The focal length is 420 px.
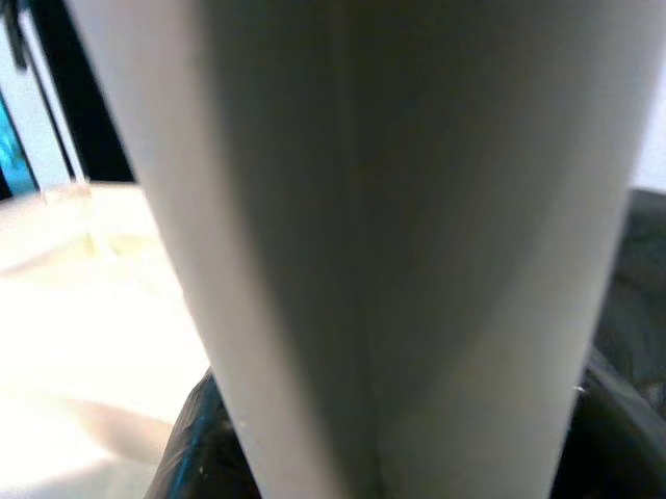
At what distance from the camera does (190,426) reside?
6.1 cm

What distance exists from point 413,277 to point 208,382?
40 millimetres

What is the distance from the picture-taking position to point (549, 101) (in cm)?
4.6

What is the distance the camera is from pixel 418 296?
4.9 cm

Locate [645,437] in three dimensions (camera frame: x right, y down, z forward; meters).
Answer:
(0.041, 0.026, 0.056)

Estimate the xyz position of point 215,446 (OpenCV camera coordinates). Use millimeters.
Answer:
(-17, 29, 60)

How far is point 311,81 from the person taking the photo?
1.69 inches

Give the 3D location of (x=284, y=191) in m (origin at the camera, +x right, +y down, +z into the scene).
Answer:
(-0.006, -0.006, 0.047)

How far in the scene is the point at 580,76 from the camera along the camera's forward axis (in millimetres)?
46

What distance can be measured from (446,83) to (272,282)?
30 millimetres

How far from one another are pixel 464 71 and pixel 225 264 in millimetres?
36

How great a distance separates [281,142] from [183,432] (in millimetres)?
44

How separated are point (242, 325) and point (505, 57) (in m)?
0.044

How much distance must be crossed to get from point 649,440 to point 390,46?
0.059m

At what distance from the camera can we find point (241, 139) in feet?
0.155

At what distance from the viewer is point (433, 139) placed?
4.4 centimetres

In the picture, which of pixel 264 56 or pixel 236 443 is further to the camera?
pixel 236 443

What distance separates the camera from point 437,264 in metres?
0.048

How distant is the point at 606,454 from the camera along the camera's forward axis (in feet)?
0.192

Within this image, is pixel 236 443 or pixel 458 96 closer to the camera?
pixel 458 96
